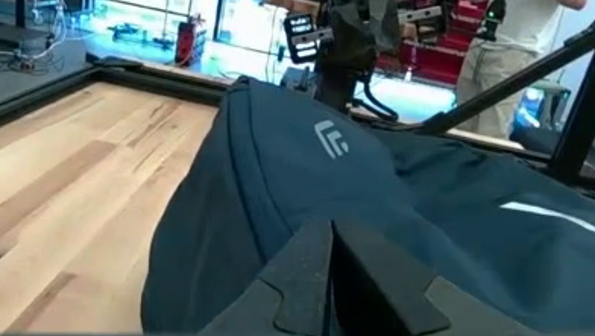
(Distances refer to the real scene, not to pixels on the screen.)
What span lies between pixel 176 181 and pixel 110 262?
13.3cm

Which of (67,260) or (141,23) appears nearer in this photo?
(67,260)

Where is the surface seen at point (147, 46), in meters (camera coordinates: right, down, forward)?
(-1.299, -1.055, 4.219)

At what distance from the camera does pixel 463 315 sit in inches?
2.48

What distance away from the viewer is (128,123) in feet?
1.841

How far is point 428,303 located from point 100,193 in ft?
1.301

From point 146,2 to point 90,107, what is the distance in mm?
3991

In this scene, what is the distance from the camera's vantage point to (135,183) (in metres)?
0.445

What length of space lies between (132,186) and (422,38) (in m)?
0.350

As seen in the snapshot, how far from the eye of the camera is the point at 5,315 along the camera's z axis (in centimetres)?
28.1

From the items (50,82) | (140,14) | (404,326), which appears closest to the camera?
(404,326)

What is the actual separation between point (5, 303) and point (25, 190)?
0.439ft

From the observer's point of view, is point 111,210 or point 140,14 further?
point 140,14

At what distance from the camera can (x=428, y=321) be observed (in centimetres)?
6.2

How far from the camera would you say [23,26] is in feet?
13.194

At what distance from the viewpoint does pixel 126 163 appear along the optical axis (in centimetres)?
47.7

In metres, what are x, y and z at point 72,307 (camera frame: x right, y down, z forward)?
(-0.137, 0.084, 0.296)

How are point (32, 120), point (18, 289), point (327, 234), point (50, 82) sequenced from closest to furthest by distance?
1. point (327, 234)
2. point (18, 289)
3. point (32, 120)
4. point (50, 82)

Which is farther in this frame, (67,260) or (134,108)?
(134,108)

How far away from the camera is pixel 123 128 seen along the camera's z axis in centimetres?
54.5

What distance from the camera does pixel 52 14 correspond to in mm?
4195

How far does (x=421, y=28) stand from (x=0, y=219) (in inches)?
17.97

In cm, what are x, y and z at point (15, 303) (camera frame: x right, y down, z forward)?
(-16.8, 8.1, 29.1)
